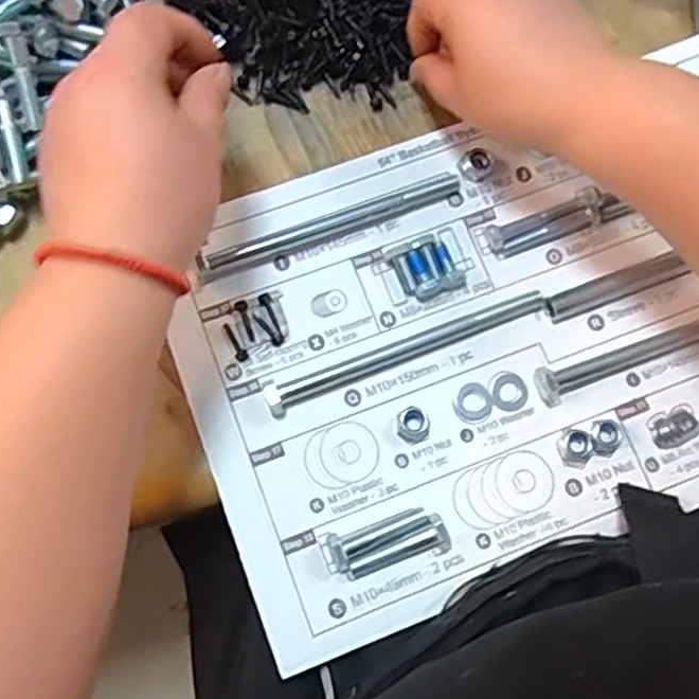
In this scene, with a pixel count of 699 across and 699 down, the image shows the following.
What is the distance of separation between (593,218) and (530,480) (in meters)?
0.145

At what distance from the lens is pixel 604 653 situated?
22.6 cm

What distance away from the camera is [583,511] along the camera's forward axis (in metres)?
0.360

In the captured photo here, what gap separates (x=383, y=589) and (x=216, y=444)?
11.0 centimetres

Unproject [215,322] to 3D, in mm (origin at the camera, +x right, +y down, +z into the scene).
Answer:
(-71, -14, 367)

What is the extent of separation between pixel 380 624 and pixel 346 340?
14.3 centimetres

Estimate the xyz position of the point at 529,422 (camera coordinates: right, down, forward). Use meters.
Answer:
(0.094, 0.038, 0.368)

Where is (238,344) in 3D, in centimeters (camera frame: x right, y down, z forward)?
(-5.8, -0.3, 36.6)

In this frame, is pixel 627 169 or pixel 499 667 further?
pixel 627 169

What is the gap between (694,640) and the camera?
21.8 centimetres

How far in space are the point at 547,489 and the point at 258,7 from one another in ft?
0.984

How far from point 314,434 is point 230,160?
16.2 centimetres

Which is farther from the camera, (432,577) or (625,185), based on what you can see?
(432,577)

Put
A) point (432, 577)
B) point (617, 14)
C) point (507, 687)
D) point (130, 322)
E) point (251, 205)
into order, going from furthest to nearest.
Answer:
point (617, 14), point (251, 205), point (432, 577), point (130, 322), point (507, 687)

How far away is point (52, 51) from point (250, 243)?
143 mm

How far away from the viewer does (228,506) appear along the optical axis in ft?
1.142

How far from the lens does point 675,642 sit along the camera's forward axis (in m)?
0.220

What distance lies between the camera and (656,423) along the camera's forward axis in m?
0.371

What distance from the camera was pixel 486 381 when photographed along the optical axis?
0.372 metres

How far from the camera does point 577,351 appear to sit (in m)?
0.375

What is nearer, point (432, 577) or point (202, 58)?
point (202, 58)

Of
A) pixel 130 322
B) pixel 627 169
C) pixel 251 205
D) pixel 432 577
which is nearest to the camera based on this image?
pixel 130 322

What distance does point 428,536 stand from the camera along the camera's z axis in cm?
34.2
